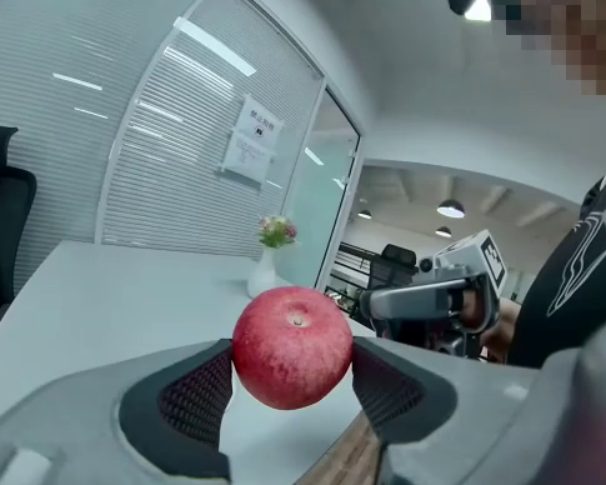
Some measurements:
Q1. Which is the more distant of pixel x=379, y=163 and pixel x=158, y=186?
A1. pixel x=379, y=163

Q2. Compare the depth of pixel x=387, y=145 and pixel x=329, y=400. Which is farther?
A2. pixel x=387, y=145

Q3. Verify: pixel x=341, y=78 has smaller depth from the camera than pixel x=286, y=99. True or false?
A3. False.

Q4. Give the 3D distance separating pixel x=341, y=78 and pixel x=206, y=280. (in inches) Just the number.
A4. 84

